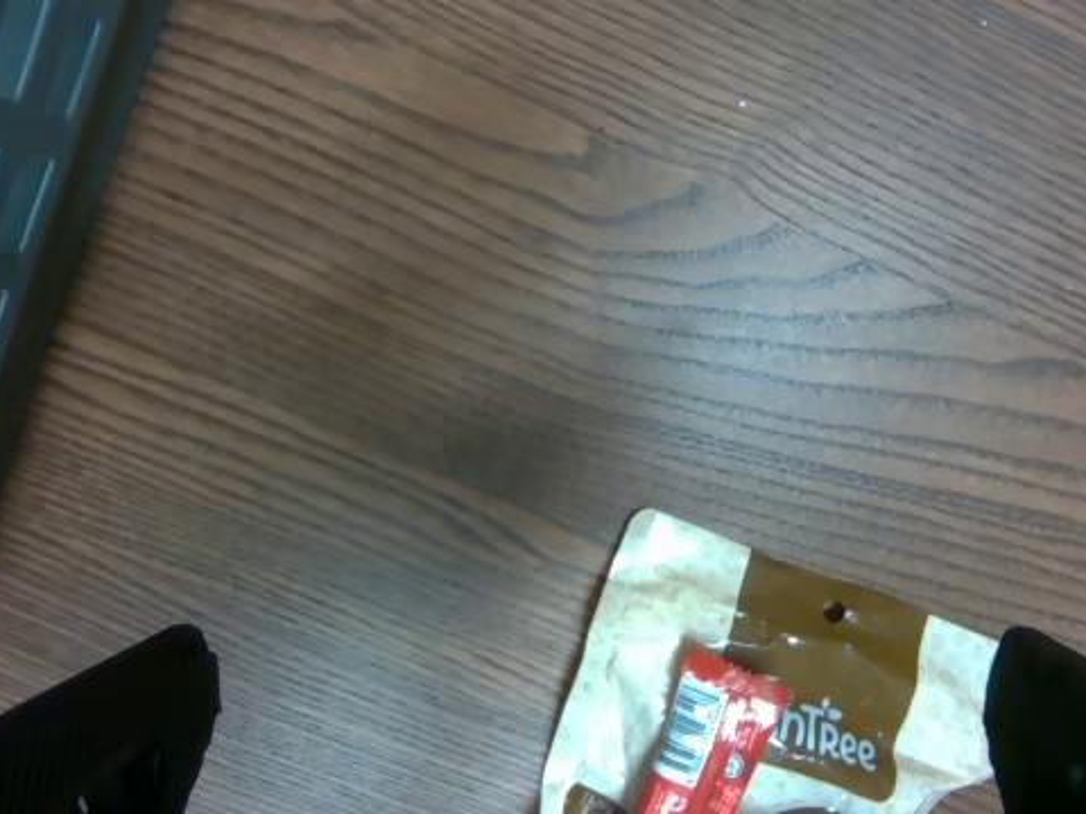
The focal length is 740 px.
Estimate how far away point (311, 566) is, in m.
0.252
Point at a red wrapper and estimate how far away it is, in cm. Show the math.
Position in the image: (727, 711)
Edge pixels: (667, 729), (753, 768)
Span in pixels = sqrt((753 - 667)^2 + (768 - 729)^2) = 94 px
Actual span ≈ 2.9 cm
Distance = focal length * actual span / span in pixels = 740 * 2.9 / 94 = 22.8 cm
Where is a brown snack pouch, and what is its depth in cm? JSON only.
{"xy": [876, 745], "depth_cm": 24.9}
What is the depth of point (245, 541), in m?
0.250
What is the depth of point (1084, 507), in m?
0.260
